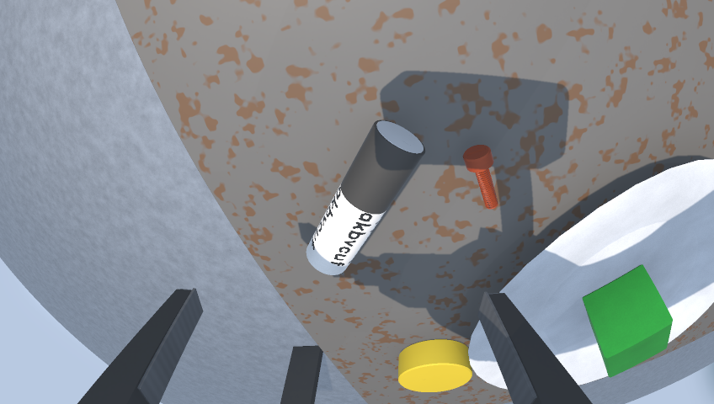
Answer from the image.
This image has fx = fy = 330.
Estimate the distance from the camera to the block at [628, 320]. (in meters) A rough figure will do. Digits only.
0.14

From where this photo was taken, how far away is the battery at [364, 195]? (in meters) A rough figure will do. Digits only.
0.12

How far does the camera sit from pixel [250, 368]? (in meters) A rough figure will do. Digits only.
2.21

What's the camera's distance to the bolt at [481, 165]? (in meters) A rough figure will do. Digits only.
0.12

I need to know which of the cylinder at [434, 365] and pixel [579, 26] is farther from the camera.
cylinder at [434, 365]

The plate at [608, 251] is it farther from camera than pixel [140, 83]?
no

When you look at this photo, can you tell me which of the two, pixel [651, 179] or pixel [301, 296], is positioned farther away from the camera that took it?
pixel [301, 296]

